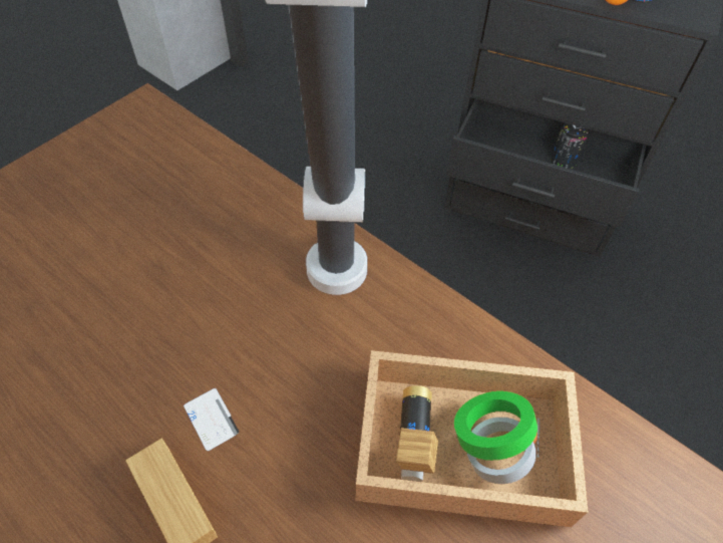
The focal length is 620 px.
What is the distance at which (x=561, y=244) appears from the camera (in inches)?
84.96

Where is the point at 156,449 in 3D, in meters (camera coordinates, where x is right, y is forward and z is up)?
(-0.289, 0.878, -0.251)

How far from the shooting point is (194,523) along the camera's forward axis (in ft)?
2.691

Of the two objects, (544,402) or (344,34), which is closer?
(344,34)

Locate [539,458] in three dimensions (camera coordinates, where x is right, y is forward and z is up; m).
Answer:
(0.262, 0.920, -0.274)

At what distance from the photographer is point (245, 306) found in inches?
42.12

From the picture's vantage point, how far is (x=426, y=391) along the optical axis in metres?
0.936

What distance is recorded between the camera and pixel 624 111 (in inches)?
65.91

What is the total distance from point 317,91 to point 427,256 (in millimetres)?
1479

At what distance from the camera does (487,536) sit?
2.814 ft

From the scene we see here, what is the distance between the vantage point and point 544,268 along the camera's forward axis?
2.098 m

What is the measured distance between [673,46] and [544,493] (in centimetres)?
115.1

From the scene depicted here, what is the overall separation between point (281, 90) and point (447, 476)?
2.075 meters

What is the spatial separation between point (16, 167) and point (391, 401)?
90.4 cm

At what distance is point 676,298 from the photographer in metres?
2.035

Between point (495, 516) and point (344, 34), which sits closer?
point (344, 34)

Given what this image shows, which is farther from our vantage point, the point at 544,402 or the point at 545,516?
the point at 544,402
